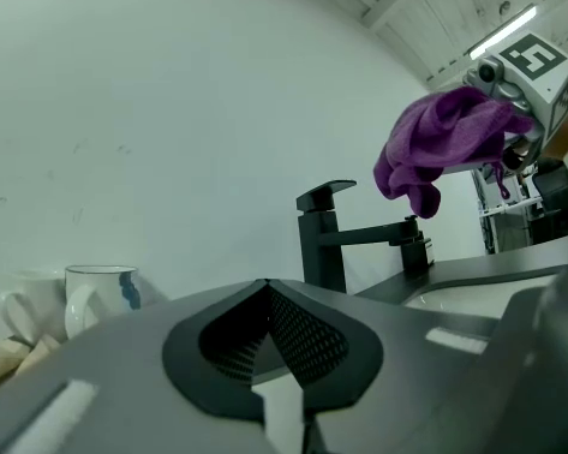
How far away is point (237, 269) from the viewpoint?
0.812 ft

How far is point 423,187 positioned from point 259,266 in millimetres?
219

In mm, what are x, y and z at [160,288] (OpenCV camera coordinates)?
(-150, 83, 196)

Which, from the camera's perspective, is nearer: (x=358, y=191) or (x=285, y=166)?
(x=285, y=166)

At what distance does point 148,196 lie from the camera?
198mm

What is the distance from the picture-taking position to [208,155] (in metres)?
0.244

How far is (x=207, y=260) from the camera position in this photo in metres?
0.229

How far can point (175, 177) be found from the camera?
218 millimetres

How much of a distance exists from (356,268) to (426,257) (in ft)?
0.710

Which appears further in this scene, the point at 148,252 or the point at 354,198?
the point at 354,198

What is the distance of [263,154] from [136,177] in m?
0.202

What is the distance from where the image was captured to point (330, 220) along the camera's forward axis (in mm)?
237

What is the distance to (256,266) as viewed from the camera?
10.30 inches

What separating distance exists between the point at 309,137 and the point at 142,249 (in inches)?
14.15

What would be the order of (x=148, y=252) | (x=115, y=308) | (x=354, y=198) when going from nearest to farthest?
(x=115, y=308) → (x=148, y=252) → (x=354, y=198)

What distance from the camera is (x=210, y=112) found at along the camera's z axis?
252 mm

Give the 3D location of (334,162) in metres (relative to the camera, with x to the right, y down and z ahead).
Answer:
(0.114, -0.139, 0.377)
